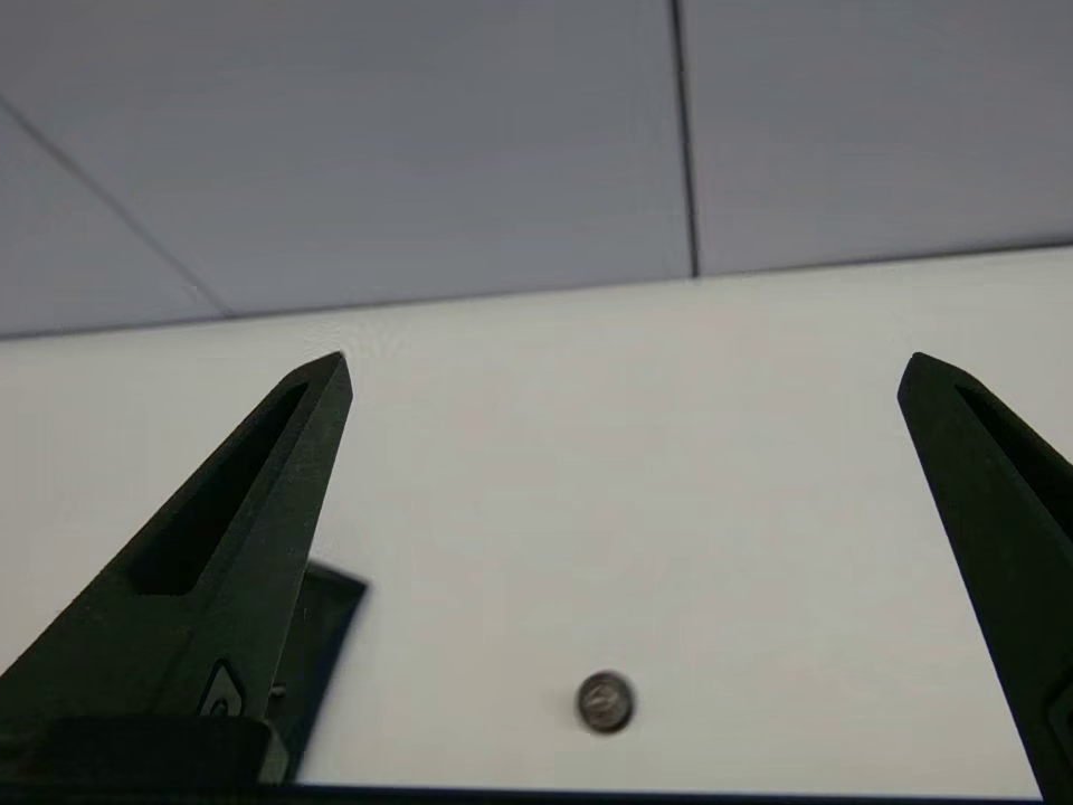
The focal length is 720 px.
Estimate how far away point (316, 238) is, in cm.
54.8
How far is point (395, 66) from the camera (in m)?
0.414
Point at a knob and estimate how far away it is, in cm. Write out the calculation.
Position in the image: (605, 702)
Edges: (593, 674), (618, 731)
Size in the image = √((618 - 593)² + (731 - 674)²) = 62 px
Physical size ≈ 3.4 cm
Distance = focal length × physical size / size in the image = 720 × 3.4 / 62 = 39.5 cm
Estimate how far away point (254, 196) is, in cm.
51.1
